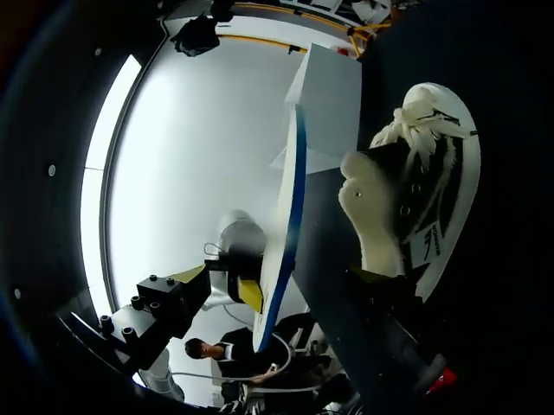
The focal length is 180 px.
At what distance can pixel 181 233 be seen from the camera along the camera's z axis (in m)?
1.45

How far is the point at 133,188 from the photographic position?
1368mm

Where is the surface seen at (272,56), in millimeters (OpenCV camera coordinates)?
(-44, -1428, 1333)

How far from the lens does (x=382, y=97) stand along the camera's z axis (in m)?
0.26

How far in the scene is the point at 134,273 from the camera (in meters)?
1.39

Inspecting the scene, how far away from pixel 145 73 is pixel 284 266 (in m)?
2.49

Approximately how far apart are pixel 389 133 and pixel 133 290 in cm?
232.2

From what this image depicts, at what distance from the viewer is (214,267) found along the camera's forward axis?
0.802 feet

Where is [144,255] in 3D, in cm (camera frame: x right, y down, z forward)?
(-130.6, 50.0, 140.1)

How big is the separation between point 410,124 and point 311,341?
232.7cm

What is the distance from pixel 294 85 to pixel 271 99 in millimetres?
1033

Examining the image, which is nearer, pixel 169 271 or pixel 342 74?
pixel 342 74

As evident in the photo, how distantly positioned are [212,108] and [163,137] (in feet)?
1.76

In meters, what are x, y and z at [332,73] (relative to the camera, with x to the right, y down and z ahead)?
(0.127, -0.298, 0.321)

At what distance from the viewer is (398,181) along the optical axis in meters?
0.11

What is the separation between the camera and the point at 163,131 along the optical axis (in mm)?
1370

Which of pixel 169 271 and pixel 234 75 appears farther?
pixel 169 271

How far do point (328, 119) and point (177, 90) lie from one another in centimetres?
176.5

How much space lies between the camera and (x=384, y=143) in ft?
0.46

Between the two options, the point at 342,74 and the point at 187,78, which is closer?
the point at 342,74

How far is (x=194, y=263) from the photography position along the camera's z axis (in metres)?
1.49
